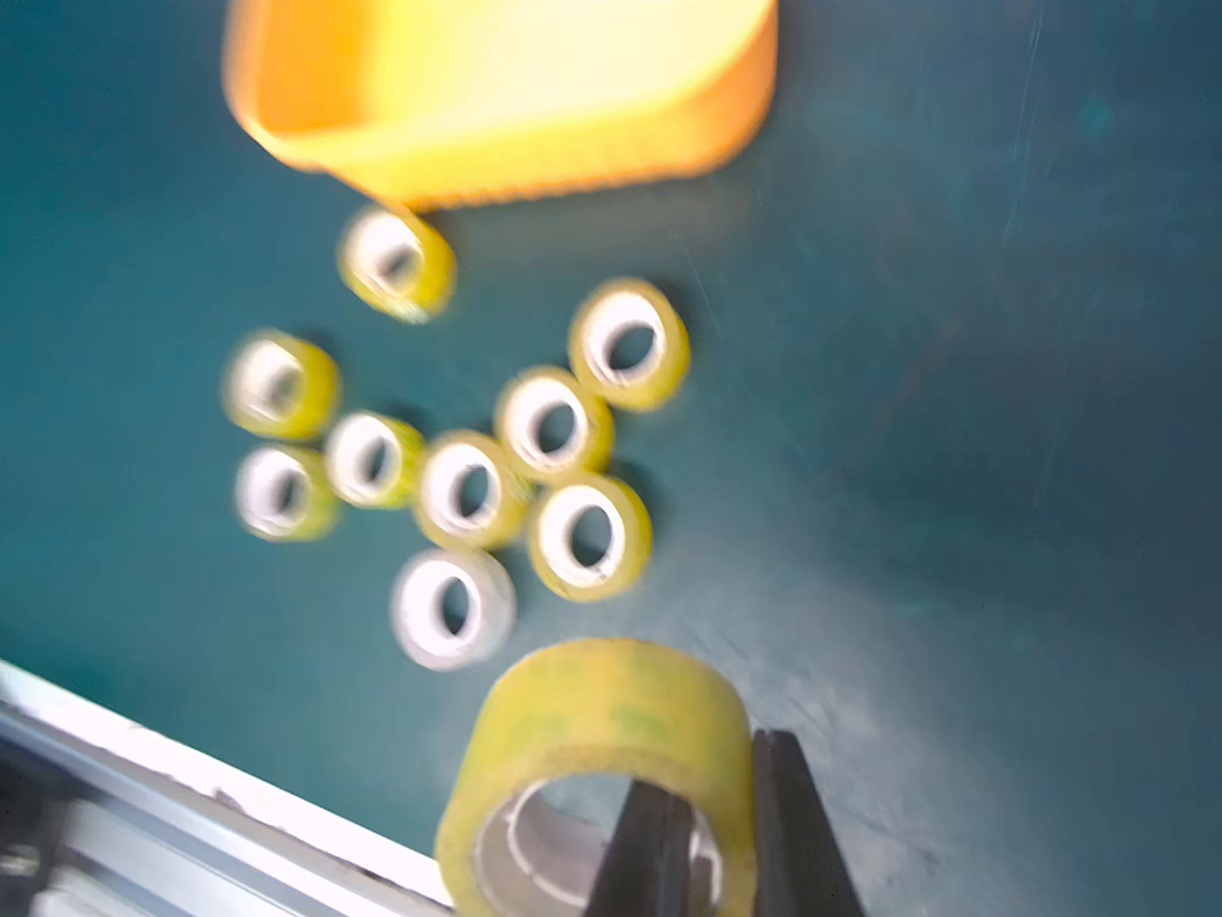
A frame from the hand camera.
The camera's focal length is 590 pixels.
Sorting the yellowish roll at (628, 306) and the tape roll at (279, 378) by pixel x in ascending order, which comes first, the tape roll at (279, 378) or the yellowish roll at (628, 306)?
the tape roll

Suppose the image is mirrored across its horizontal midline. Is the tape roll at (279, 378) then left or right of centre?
left

